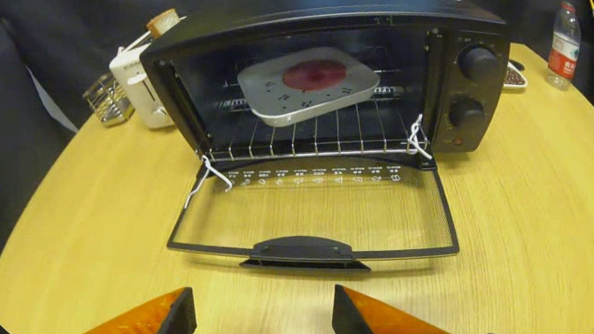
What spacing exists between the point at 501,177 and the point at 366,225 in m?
0.19

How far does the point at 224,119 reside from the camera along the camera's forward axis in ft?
1.17

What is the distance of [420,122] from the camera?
0.27 m

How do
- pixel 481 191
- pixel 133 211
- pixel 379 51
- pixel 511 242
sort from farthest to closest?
pixel 379 51
pixel 133 211
pixel 481 191
pixel 511 242

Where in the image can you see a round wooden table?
[543, 226]

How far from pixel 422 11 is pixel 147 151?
42.9cm

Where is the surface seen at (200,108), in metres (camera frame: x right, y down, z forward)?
(-0.104, -0.075, 0.299)

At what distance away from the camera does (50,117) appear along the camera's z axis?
24.17 inches

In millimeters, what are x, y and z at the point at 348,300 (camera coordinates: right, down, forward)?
(27, 75, 128)

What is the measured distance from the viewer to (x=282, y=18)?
19.8cm

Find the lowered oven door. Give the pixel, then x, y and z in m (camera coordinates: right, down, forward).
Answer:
(312,212), at (0.017, 0.055, 0.301)

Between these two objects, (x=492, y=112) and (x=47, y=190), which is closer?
(x=492, y=112)

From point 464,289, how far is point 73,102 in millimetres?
1056

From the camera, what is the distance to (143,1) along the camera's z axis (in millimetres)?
528

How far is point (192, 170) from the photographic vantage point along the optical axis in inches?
14.64

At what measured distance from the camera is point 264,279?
0.26 m

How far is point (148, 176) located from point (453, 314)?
421mm

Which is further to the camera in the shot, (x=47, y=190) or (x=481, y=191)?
(x=47, y=190)

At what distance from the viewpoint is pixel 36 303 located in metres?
0.24

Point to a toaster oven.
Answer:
(332, 66)
